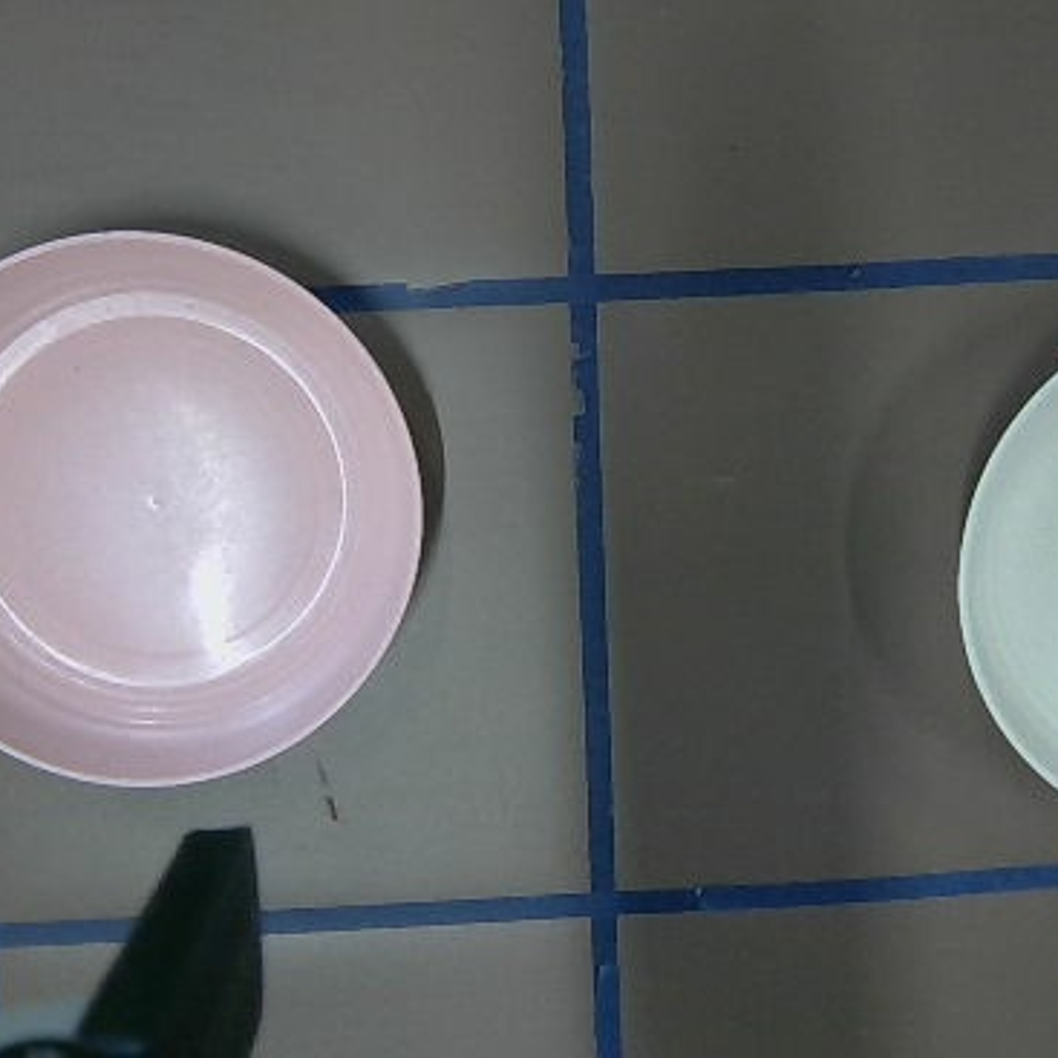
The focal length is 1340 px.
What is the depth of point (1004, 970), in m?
0.534
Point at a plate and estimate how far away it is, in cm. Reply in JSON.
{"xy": [136, 497], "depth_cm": 50.1}
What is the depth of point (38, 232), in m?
0.492
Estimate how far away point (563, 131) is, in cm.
49.2
